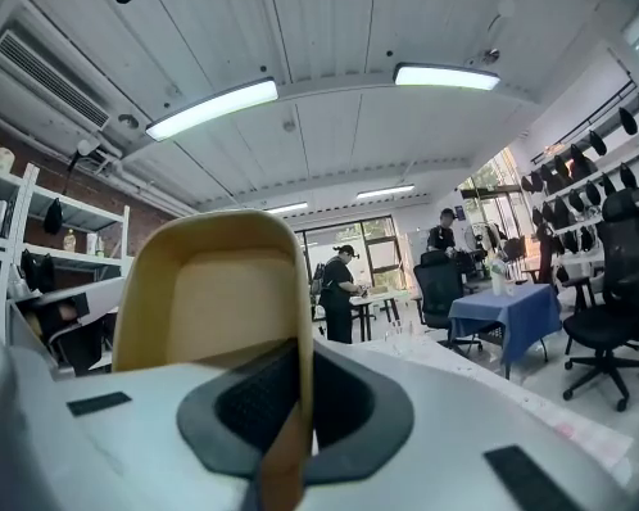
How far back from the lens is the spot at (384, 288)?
2.63 m
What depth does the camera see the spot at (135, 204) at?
2.04 m
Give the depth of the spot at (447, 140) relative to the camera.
2.70 m
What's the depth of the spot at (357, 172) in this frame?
3.43 m
